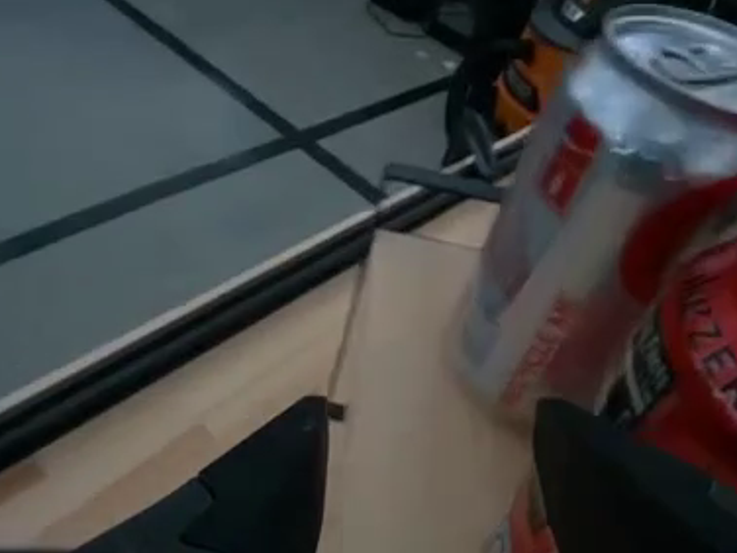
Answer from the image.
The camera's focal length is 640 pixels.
I'd like the distance from the camera to the can at pixel (685, 104). No need to be exact. Spell it out.
Answer: fourteen centimetres
Determine the vertical component, in the gripper camera image, of the can at pixel (685, 104)'s offset from the gripper's pointing line. No need to be exact. Spell it out.
Answer: up five centimetres
The can at pixel (685, 104), relative to the gripper: left side or right side?
Answer: right
